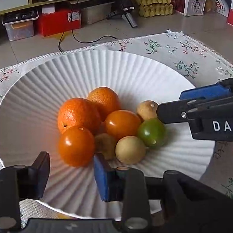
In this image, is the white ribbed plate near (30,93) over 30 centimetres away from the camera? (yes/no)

No.

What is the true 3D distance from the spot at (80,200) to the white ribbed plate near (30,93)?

roughly 13.4 centimetres

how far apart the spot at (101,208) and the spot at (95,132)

Around 7.6 centimetres.

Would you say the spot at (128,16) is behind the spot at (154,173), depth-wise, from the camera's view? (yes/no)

Yes.

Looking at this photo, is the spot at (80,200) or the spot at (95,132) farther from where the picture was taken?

The spot at (95,132) is further away.

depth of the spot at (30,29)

I'd say 104.8 centimetres.

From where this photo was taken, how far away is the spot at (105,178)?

11.0 centimetres.

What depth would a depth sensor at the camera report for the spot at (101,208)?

14.7 centimetres, roughly.

